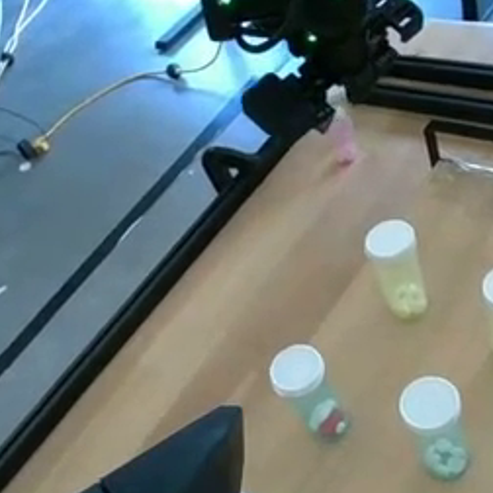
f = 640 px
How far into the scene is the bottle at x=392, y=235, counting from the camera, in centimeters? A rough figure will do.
~34 centimetres

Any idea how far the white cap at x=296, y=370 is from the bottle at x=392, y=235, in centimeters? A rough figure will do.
~9 centimetres

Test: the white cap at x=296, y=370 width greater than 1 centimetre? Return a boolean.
true

